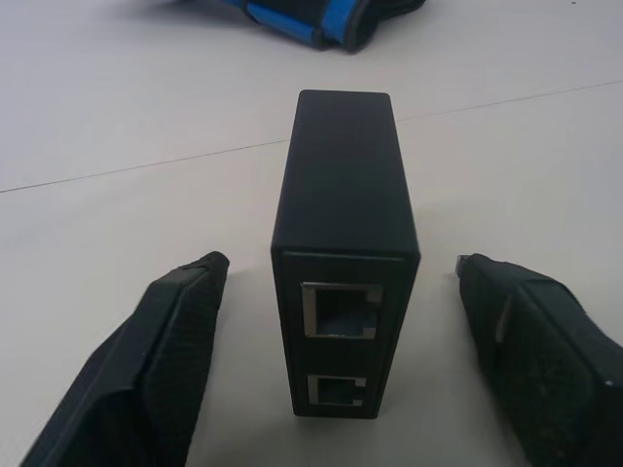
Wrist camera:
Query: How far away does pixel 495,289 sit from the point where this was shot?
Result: 7.7 centimeters
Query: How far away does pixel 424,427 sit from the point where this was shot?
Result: 8.2 centimeters
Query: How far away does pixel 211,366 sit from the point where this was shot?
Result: 8.9 centimeters
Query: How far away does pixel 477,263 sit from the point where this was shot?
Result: 9.0 centimeters
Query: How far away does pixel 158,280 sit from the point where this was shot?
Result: 7.5 centimeters
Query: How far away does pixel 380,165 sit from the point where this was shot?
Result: 7.2 centimeters
